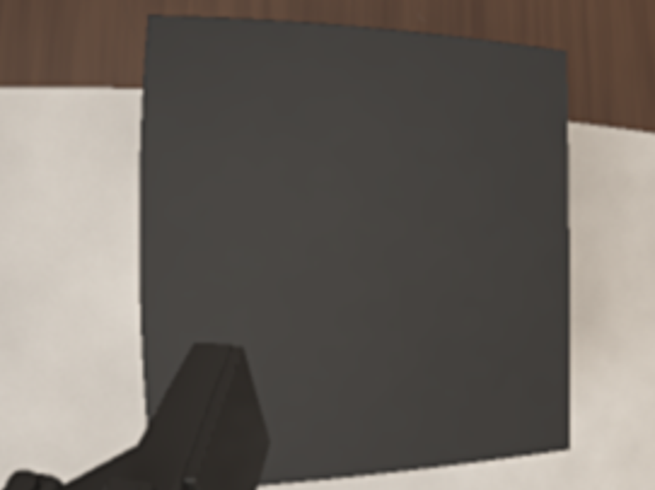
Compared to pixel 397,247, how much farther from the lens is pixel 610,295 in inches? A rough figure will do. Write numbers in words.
Three inches.
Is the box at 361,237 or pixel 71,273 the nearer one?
The box at 361,237.
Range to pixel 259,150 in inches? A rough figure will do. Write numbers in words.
Eight inches.
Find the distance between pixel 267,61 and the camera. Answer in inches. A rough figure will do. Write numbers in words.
Eight inches.
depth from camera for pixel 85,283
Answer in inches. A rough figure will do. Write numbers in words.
Ten inches.
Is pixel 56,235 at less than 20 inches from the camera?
Yep.
